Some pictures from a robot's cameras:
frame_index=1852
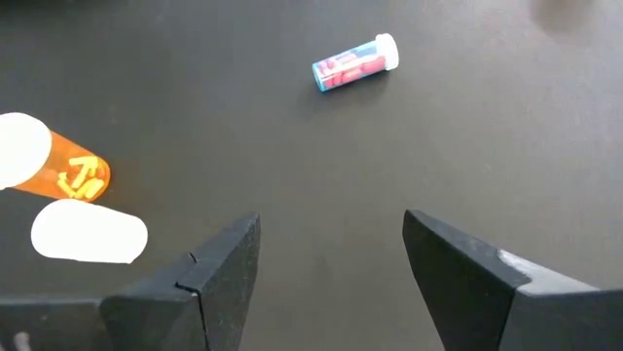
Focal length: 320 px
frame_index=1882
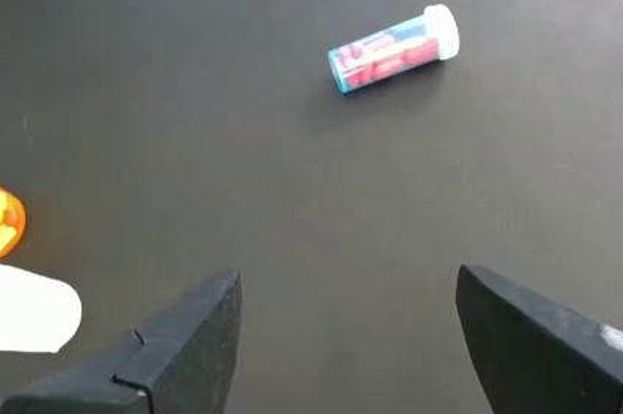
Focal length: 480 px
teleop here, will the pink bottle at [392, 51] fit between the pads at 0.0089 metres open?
Nope
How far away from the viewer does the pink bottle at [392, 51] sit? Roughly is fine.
Around 0.24 metres.
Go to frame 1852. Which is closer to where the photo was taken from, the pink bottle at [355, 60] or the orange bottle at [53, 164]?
The orange bottle.
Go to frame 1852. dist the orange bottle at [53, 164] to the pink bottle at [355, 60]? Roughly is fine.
I get 0.21 metres.
